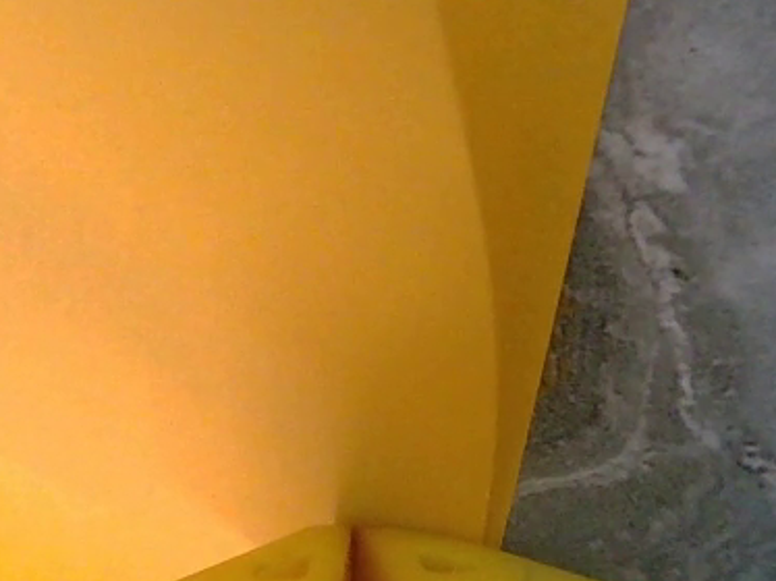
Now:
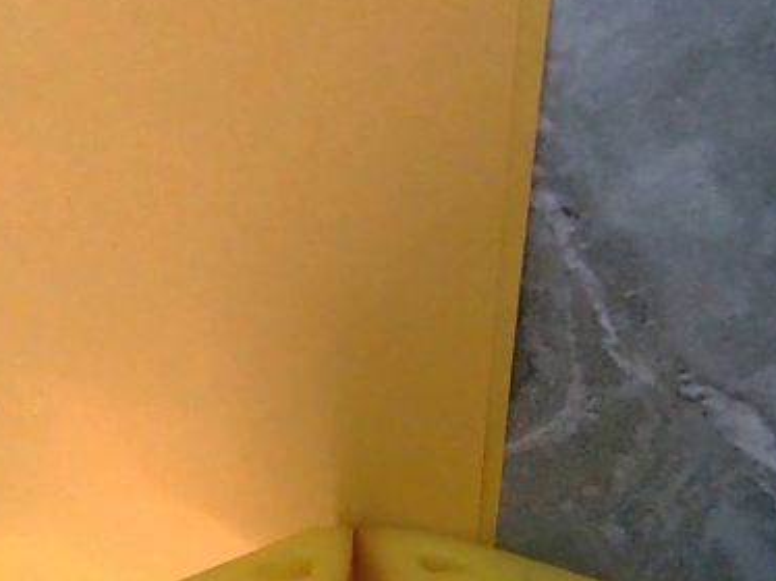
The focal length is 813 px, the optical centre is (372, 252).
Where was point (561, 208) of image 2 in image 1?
[671, 268]
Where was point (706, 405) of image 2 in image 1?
[764, 478]
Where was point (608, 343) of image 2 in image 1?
[683, 404]
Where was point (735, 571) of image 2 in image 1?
out of view
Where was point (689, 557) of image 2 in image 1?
out of view
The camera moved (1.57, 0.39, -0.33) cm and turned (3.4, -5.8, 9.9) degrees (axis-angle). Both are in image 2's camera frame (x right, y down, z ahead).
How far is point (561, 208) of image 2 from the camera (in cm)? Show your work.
Same point in image 1: (671, 268)
Lens distortion: small
With the camera's turn undone = (671, 268) rotated by (-3.4, 5.8, -9.9) degrees = (771, 257)
Parallax in x = 771 − 561 = 210 px
Pixels from centre = 771 − 372 = 399 px
Depth = (focal length × move right − pixels from centre × move ahead) ÷ parallax = (813 × 1.57 − 399 × (-0.33)) ÷ 210 = (1276.41 − (-131.67)) ÷ 210 = 1408.08 ÷ 210 = 6.7 cm
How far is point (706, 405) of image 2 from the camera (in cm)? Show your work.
Same point in image 1: (764, 478)
Lens distortion: small
With the camera's turn undone = (764, 478) rotated by (-3.4, 5.8, -9.9) degrees = (919, 462)
Parallax in x = 919 − 706 = 213 px
Pixels from centre = 919 − 372 = 547 px
Depth = (focal length × move right − pixels from centre × move ahead) ÷ parallax = (813 × 1.57 − 547 × (-0.33)) ÷ 213 = (1276.41 − (-180.51)) ÷ 213 = 1456.92 ÷ 213 = 6.8 cm
